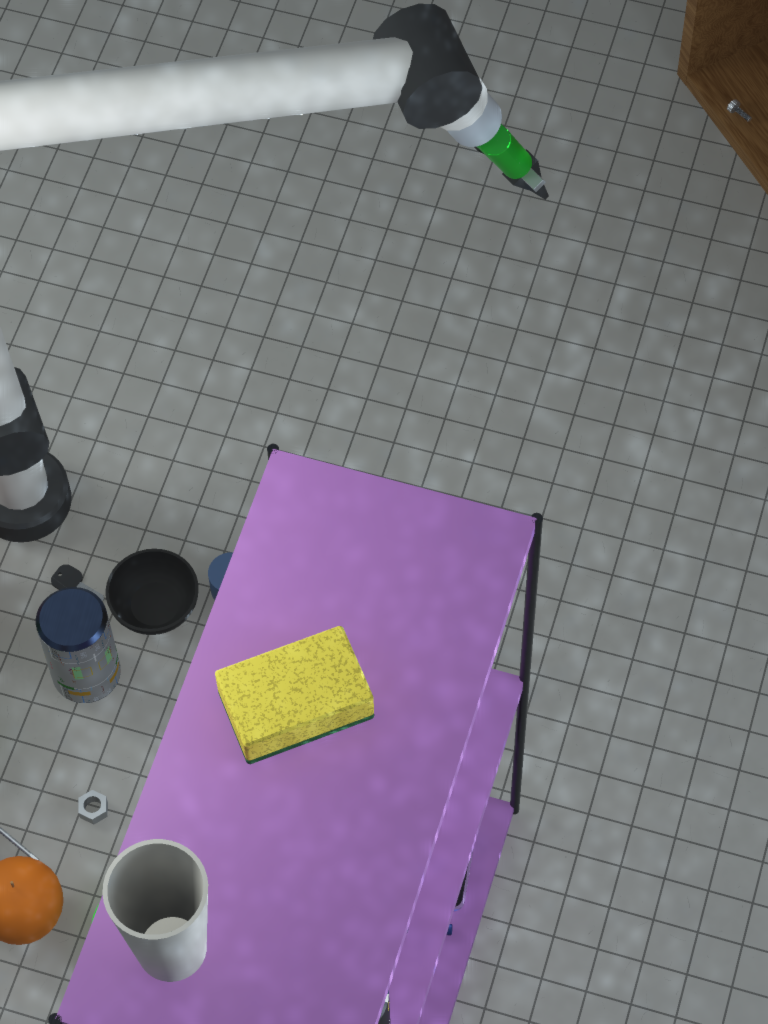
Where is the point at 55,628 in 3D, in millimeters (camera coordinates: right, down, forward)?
(-300, 106, 2302)

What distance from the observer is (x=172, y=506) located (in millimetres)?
2500

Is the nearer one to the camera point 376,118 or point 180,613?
point 180,613

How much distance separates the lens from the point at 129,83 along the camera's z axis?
2011 millimetres

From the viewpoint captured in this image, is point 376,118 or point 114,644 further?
point 376,118

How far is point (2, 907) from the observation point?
2.230 meters

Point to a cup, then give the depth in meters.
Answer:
(160, 904), 1.676 meters

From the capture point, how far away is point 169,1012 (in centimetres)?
166.7

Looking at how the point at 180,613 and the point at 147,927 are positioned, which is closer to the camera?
the point at 147,927

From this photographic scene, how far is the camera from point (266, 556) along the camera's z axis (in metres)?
1.830

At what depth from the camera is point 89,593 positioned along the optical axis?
7.607 feet

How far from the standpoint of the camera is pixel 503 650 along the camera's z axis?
2.419 metres

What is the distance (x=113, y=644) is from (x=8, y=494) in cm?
19.6

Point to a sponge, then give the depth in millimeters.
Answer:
(295, 694), 1740 millimeters

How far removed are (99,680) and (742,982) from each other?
2.144 feet

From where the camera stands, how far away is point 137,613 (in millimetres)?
2440

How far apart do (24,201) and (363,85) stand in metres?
0.697

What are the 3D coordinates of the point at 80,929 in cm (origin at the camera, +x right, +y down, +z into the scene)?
(-27.6, 38.0, 229.1)

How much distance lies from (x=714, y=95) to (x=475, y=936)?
3.206 ft
